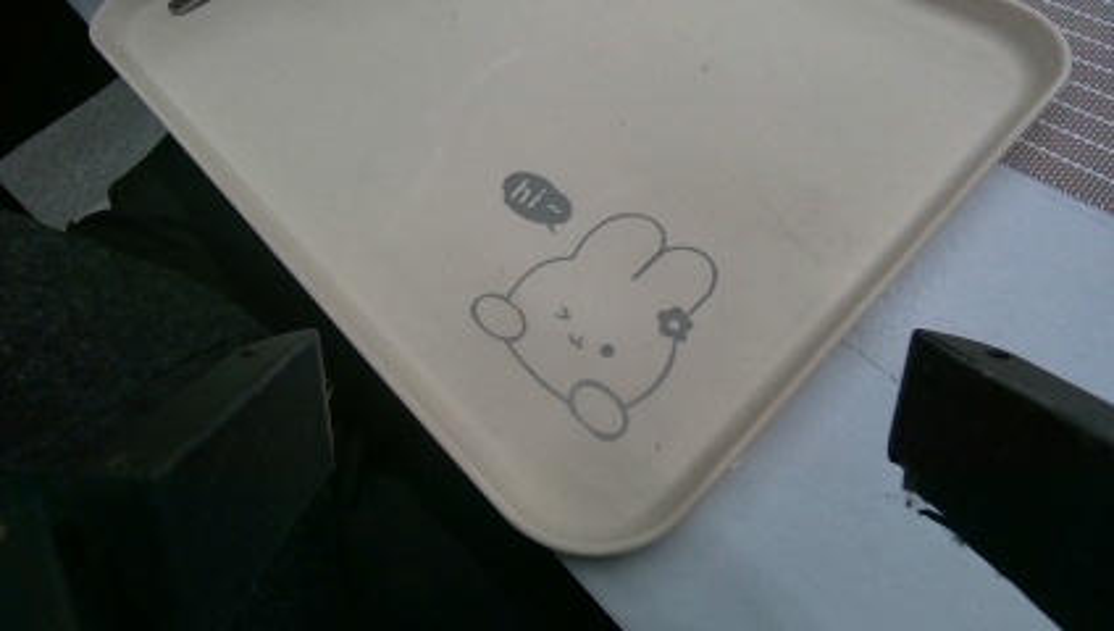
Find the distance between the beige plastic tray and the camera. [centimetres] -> 20.5
